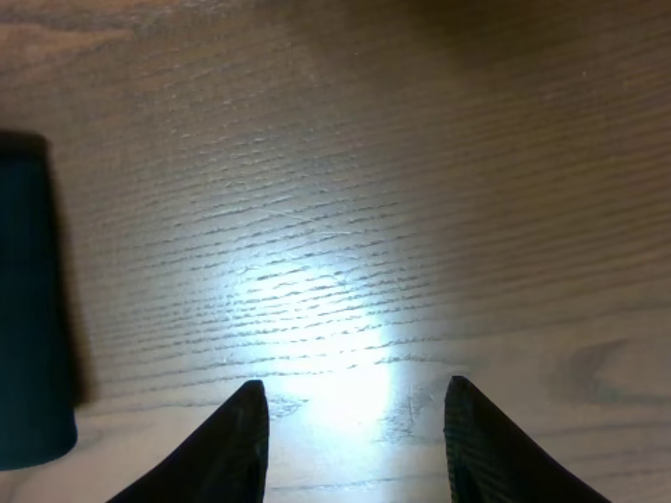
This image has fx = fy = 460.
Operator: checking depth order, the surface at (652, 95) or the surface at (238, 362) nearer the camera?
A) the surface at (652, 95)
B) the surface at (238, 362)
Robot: A
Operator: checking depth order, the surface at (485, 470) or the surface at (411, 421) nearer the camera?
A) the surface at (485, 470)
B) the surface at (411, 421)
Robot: A
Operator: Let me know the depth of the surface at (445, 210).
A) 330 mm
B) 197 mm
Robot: B
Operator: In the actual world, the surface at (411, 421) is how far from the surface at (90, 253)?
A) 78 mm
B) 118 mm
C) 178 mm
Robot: C
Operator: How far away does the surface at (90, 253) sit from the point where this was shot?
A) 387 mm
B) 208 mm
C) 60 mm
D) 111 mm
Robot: B
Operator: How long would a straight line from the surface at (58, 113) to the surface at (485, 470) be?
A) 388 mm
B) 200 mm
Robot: B
